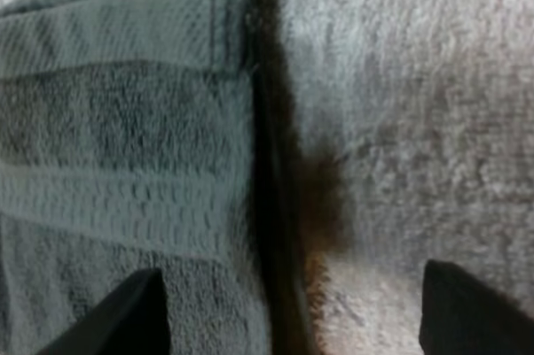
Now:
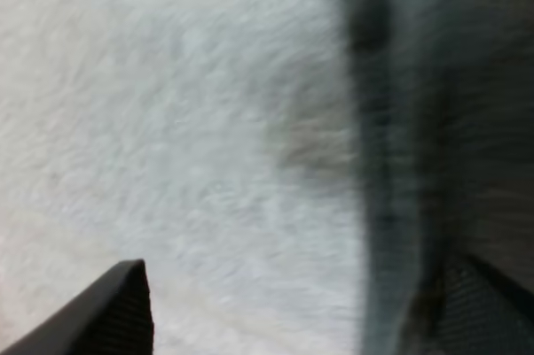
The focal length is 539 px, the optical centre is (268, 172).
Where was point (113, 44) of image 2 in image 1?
out of view
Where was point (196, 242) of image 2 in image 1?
out of view
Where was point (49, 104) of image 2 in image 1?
out of view
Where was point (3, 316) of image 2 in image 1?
out of view
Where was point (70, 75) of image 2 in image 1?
out of view
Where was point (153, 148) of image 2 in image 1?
out of view
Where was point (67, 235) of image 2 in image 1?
out of view
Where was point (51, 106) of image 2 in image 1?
out of view
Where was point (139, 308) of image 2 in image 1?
on the gripper
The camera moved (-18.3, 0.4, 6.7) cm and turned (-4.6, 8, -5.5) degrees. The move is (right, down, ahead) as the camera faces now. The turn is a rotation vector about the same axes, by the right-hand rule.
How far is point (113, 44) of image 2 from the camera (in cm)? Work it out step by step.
Match in image 1: out of view, so can't triangulate
Depth by eye ≈ 19.0 cm
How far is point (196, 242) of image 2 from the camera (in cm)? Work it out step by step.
Match in image 1: out of view, so can't triangulate
Depth by eye ≈ 20.1 cm
